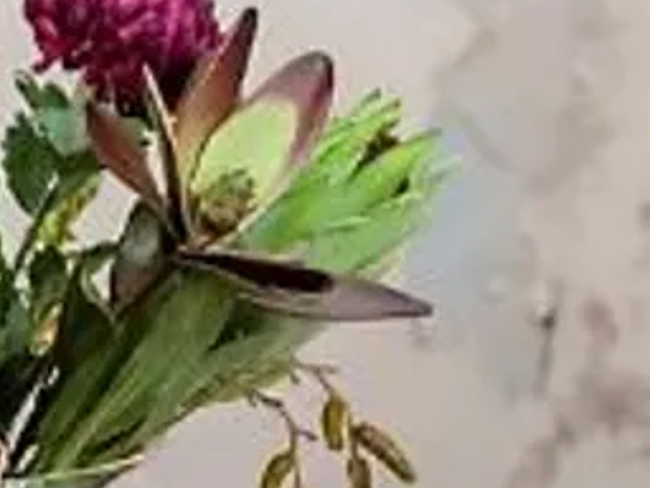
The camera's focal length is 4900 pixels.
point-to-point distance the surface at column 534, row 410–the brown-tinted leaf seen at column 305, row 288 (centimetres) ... 82
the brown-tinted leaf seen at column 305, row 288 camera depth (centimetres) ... 179
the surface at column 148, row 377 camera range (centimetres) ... 188
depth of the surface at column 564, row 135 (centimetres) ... 253
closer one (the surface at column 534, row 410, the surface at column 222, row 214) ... surface at column 222, row 214
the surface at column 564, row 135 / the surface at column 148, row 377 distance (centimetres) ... 71
